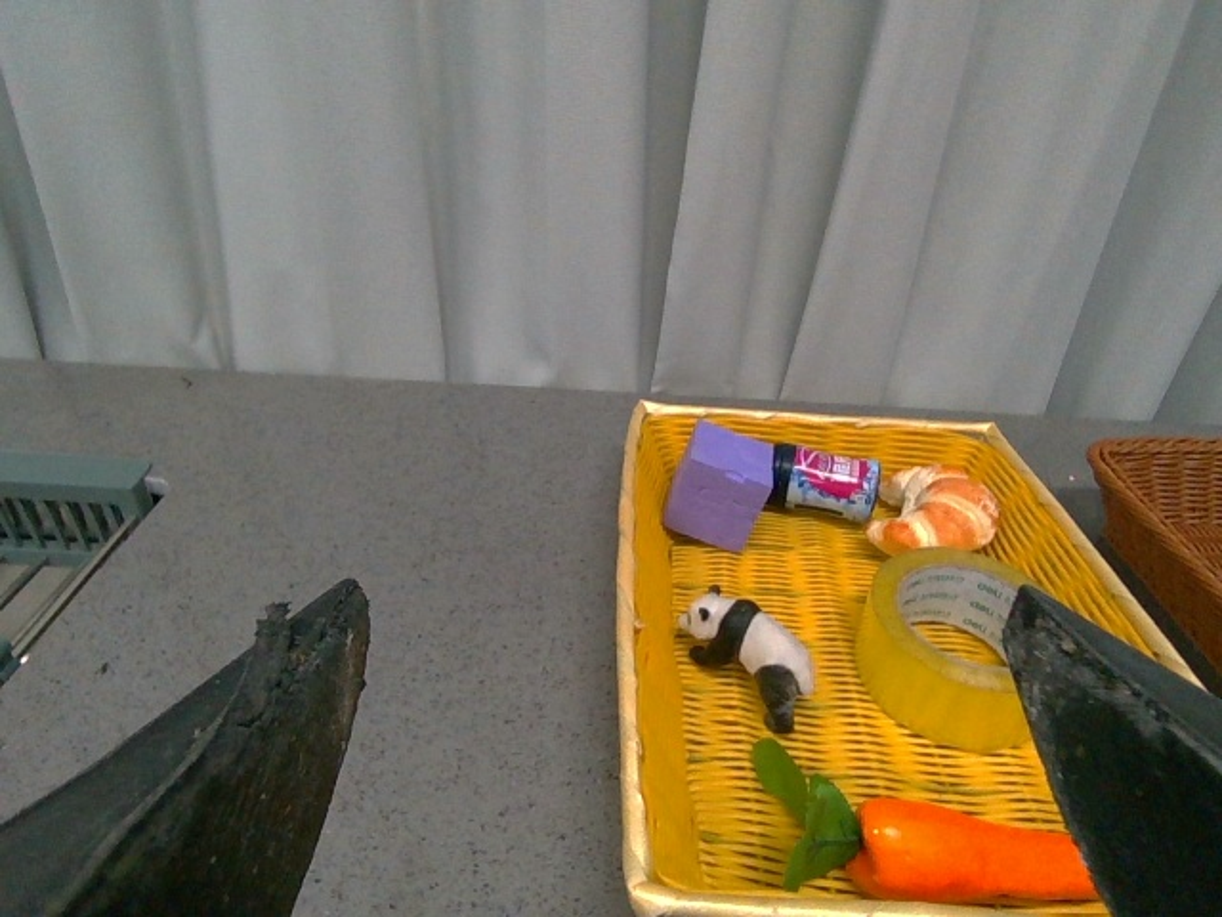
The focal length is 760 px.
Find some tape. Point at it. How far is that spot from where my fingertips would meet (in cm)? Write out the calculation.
Where the fingertips would meet: pixel (687, 609), depth ≈ 10.2 cm
Tape: pixel (957, 702), depth ≈ 39.2 cm
Forward = object depth − fingertip depth = 39.2 − 10.2 = 29.0 cm
Right of the fingertips ≈ 17.0 cm
Down from the fingertips ≈ 10.1 cm
Straight-line distance = √(forward² + right² + down²) = √(29.0² + 17.0² + 10.1²) = 35.1 cm
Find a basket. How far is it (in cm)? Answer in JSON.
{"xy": [1159, 482], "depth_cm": 58.5}
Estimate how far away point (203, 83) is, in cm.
60.1
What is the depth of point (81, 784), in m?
0.064
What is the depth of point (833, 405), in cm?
74.2
